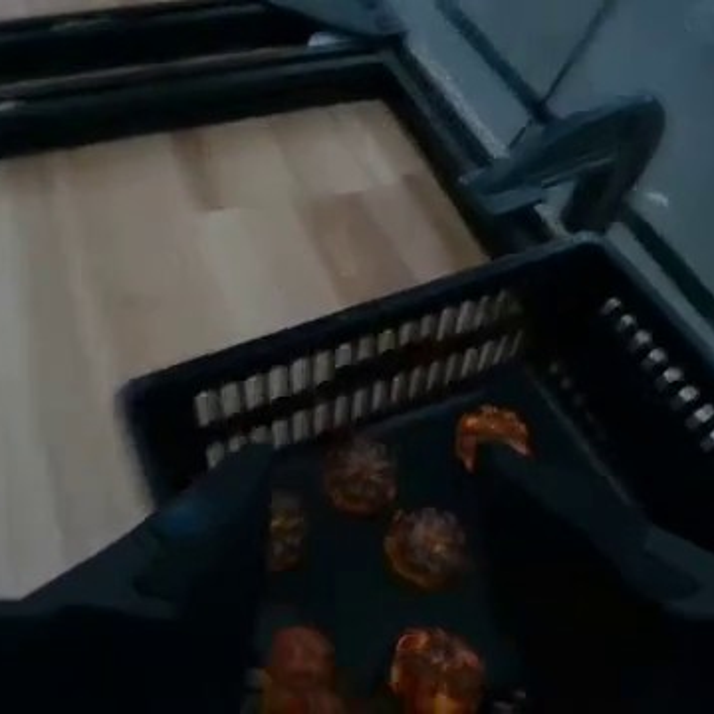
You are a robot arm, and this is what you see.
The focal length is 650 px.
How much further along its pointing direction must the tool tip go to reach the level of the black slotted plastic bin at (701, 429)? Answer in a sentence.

The forward offset of the black slotted plastic bin at (701, 429) from the gripper's fingertips along the tool axis is 2.8in.

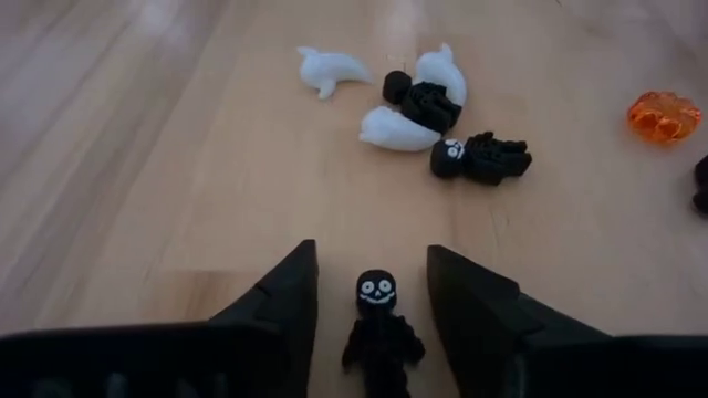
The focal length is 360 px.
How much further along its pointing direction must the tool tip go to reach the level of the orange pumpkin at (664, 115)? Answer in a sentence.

The forward offset of the orange pumpkin at (664, 115) from the gripper's fingertips along the tool axis is 1.3in.

